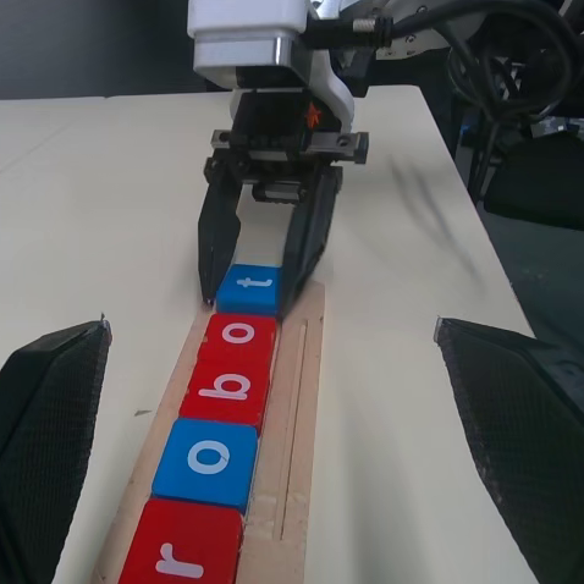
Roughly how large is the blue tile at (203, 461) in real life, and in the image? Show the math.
Actual span ≈ 2.8 cm
Endpoints: (163, 454), (252, 470)
Span in the image = √((252 − 163)² + (470 − 454)²) = 90 px
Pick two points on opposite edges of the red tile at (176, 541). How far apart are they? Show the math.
Actual span ≈ 2.9 cm
Endpoints: (132, 541), (240, 541)
Span in the image = 240 − 132 = 108 px
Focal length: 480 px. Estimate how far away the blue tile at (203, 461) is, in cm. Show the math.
Distance from the camera = focal length × actual span / span in the image = 480 × 2.8 / 90 = 14.9 cm
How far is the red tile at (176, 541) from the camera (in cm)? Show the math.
Distance from the camera = focal length × actual span / span in the image = 480 × 2.9 / 108 = 12.9 cm
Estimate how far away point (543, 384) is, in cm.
6.9
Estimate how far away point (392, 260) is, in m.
0.256
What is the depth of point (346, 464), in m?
0.160
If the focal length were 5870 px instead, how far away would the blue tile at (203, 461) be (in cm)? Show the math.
Distance from the camera = focal length × actual span / span in the image = 5870 × 2.8 / 90 = 182.6 cm
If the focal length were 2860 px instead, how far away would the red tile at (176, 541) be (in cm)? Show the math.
Distance from the camera = focal length × actual span / span in the image = 2860 × 2.9 / 108 = 76.8 cm
